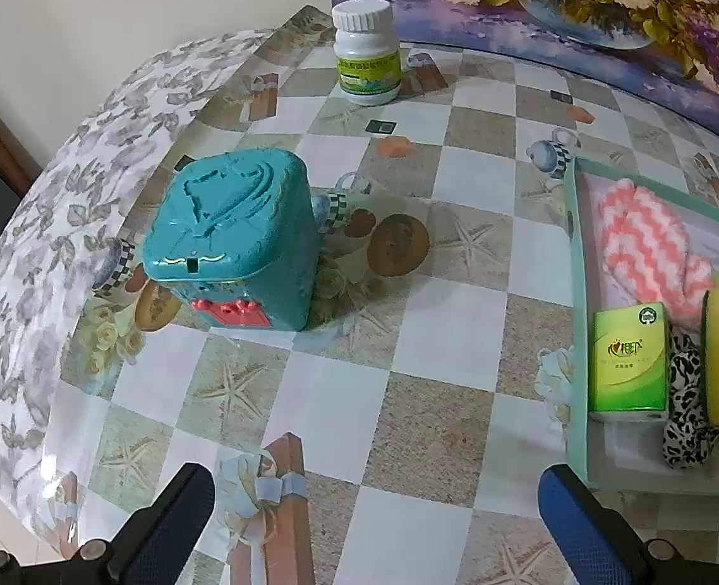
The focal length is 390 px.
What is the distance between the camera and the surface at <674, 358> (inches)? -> 6.7 inches.
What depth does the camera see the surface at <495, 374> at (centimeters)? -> 21.4 centimeters.
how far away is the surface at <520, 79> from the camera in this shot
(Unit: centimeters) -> 36.5 centimeters.
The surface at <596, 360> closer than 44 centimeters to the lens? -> Yes.
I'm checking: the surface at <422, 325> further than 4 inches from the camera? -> Yes.
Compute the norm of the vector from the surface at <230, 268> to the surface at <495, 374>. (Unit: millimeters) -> 156 millimeters.
